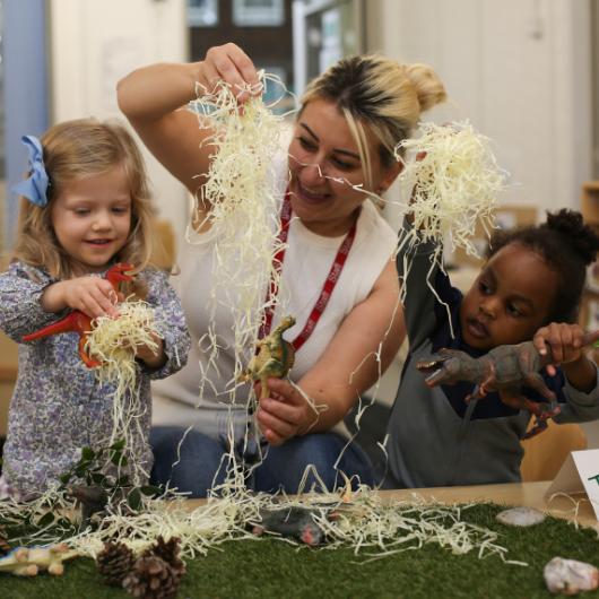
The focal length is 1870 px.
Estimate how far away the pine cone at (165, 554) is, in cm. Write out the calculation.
Edge pixels: (143, 552), (184, 575)
Actual size ≈ 5.5 cm
Apparent size = √((184 - 143)² + (575 - 552)²) = 47 px
Depth = focal length × actual size / apparent size = 1870 × 5.5 / 47 = 218.8 cm
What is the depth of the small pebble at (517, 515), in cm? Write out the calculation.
Edge pixels: (496, 517), (545, 517)
Actual size ≈ 6.3 cm
Apparent size = 545 - 496 = 49 px
Depth = focal length × actual size / apparent size = 1870 × 6.3 / 49 = 240.4 cm
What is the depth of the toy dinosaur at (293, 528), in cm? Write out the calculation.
Edge pixels: (255, 523), (326, 539)
Actual size ≈ 9.1 cm
Apparent size = √((326 - 255)² + (539 - 523)²) = 73 px
Depth = focal length × actual size / apparent size = 1870 × 9.1 / 73 = 233.1 cm
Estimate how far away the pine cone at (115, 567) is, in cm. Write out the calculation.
Edge pixels: (126, 545), (103, 581)
Actual size ≈ 5.0 cm
Apparent size = √((126 - 103)² + (581 - 545)²) = 43 px
Depth = focal length × actual size / apparent size = 1870 × 5.0 / 43 = 217.4 cm
